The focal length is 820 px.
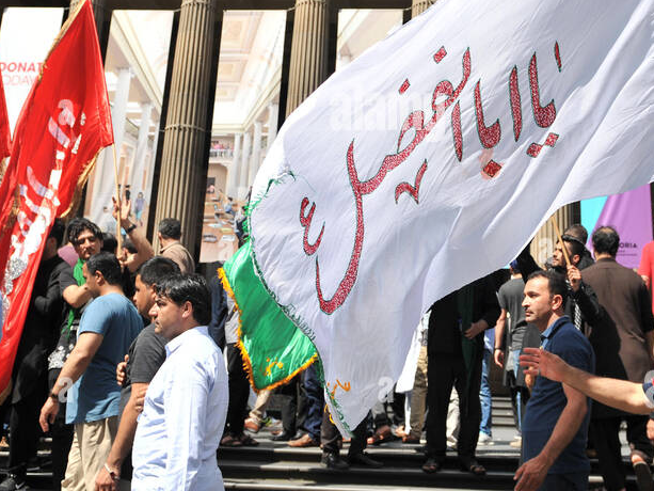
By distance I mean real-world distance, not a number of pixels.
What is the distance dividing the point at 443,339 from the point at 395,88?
13.1ft

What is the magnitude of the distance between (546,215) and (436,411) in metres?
4.60

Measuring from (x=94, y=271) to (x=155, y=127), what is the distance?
51.2 feet

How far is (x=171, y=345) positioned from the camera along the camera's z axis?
4.43 m

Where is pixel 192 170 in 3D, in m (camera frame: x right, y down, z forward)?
(-3.46, -1.98, 21.58)

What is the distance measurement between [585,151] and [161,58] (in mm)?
18891

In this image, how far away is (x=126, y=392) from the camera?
5.97 metres

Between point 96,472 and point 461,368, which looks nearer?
point 96,472

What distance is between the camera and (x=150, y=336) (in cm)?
510

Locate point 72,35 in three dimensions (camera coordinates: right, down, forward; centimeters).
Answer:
(-269, -222, 875)

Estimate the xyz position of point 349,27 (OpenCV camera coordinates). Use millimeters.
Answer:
(564, -5502, 20381)

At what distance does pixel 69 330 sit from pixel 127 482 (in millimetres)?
2536

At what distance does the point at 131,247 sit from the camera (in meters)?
7.70

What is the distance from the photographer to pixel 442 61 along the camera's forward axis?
4251 millimetres

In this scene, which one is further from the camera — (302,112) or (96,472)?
(96,472)

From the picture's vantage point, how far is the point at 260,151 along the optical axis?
65.2ft

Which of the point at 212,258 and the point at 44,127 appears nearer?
the point at 44,127

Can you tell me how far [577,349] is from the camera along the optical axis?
4.70m

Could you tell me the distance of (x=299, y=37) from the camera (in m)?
21.4

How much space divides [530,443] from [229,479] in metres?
4.42

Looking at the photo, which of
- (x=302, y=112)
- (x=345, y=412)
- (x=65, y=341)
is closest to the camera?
(x=345, y=412)

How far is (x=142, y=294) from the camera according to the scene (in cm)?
650

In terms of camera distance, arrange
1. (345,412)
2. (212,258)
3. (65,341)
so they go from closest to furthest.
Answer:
(345,412)
(65,341)
(212,258)
